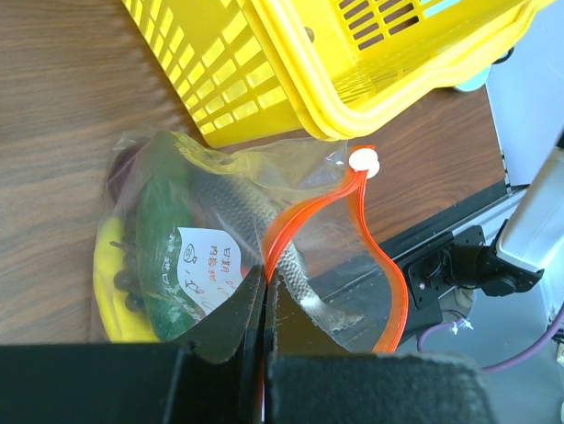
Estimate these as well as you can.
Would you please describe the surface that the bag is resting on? The bag is resting on a brown surface with a wood-grain look.
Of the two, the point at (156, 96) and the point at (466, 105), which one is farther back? The point at (466, 105).
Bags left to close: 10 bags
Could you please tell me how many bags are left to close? 10 bags
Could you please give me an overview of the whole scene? A clear zip bag with an orange seal and a white slider lies partly open on a brown wood-grain surface, with several items inside, including a yellow one and a green one. A yellow plastic basket sits above it, and the dark jaws of a gripper reach in from the bottom edge. Some robot-like equipment and a purple cable are visible on the right.
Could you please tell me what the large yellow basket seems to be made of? The basket seems to be made of plastic.
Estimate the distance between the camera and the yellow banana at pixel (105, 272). About 29 cm.
